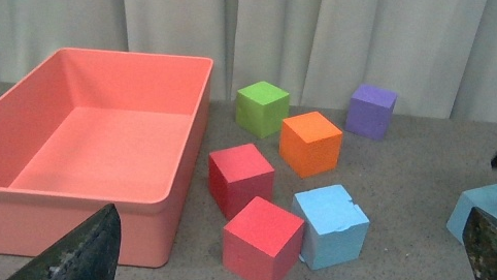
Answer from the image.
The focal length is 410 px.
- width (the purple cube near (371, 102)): 0.06 metres
